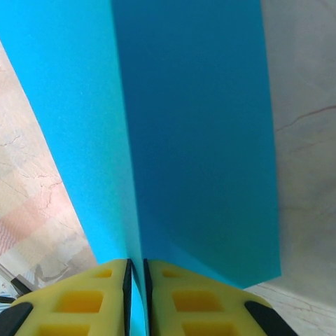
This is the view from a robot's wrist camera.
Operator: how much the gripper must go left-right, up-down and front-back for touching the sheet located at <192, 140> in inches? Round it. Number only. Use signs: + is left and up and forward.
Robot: (0, 2, 0)
